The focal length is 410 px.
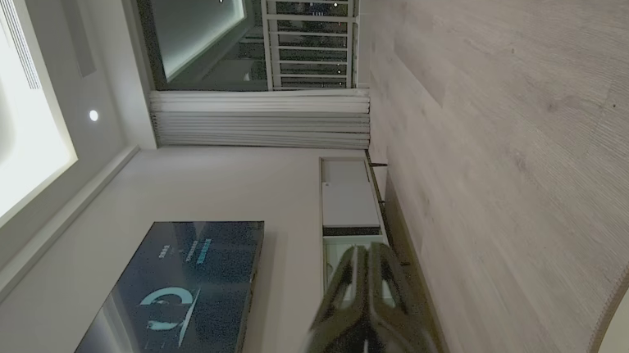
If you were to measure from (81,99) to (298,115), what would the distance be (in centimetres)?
192.1

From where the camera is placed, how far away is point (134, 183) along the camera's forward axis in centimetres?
368.7

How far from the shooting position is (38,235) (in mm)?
3024

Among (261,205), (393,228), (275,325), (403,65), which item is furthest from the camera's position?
(261,205)

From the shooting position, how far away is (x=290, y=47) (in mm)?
4434

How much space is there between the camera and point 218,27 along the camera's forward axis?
15.086 feet

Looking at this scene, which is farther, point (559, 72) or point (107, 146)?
point (107, 146)

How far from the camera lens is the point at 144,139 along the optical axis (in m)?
4.46

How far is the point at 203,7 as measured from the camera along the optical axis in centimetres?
455.9

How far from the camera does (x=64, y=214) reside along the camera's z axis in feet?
10.64

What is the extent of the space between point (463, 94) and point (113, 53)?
3837mm

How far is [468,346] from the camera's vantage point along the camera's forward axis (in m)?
1.39

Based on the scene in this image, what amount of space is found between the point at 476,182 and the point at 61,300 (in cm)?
230.3

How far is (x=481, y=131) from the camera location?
123.1 cm

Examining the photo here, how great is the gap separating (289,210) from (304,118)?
4.340 ft

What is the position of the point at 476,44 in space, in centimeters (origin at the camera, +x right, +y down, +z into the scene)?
(52.4, -42.8, 129.2)

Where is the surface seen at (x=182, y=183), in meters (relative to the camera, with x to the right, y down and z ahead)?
(-1.115, 0.073, 3.674)

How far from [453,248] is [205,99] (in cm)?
338.0

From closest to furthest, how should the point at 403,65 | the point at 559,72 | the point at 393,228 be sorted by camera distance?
the point at 559,72
the point at 403,65
the point at 393,228

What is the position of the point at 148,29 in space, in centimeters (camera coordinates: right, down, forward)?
(-174.5, -156.6, 465.1)

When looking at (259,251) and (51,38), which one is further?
(51,38)

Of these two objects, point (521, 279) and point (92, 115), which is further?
point (92, 115)

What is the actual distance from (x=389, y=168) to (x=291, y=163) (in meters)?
1.30
